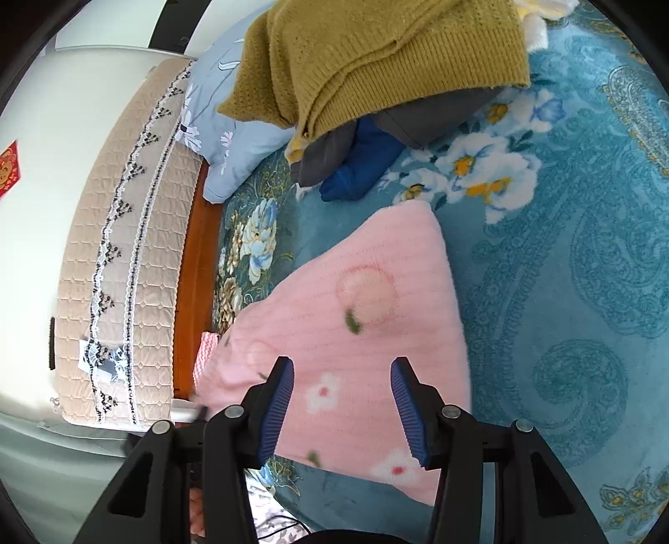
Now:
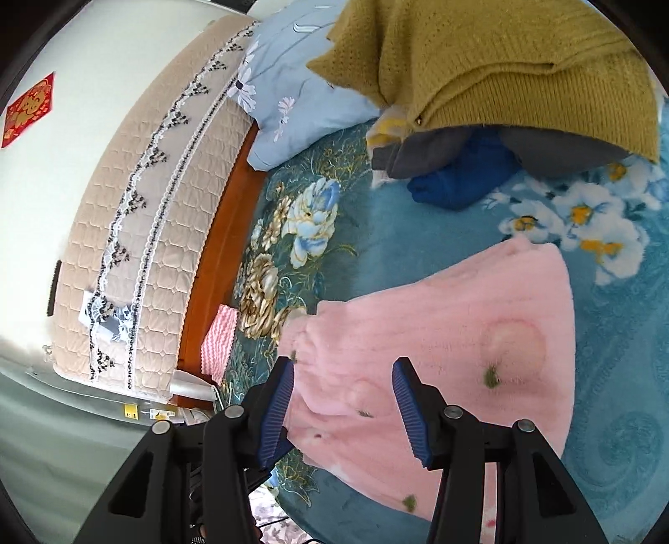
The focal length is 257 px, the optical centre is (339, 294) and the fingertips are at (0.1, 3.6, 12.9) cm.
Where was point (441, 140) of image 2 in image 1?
[331, 143]
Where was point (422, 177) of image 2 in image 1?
[328, 178]
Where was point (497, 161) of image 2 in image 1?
[384, 145]
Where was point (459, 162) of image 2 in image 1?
[351, 156]
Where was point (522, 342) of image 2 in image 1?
[371, 285]
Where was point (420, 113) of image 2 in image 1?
[304, 127]
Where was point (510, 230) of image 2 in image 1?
[401, 202]
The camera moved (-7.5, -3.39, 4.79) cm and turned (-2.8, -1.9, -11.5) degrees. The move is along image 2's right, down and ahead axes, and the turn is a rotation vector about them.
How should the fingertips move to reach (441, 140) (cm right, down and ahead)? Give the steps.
Match in image 1: (331, 143)
Lens distortion: too large to triangulate
Depth by eye: about 23.4 cm
Right of the camera: about 11.5 cm
Down from the camera: about -17.2 cm
Offset = (right, down, depth) - fingertips = (11.5, -17.2, 23.4) - (0.1, 3.6, 12.9) = (11.4, -20.8, 10.5) cm
Would the fingertips close on that exact spot? no
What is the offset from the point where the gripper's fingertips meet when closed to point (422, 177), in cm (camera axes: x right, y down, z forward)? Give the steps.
Match in image 1: (328, 178)
Lens distortion: too large to triangulate
Depth by eye: about 28.9 cm
Right of the camera: about 10.6 cm
Down from the camera: about -14.8 cm
Offset = (right, down, depth) - fingertips = (10.6, -14.8, 28.9) - (0.1, 3.6, 12.9) = (10.5, -18.4, 16.0) cm
Would the fingertips close on that exact spot? no
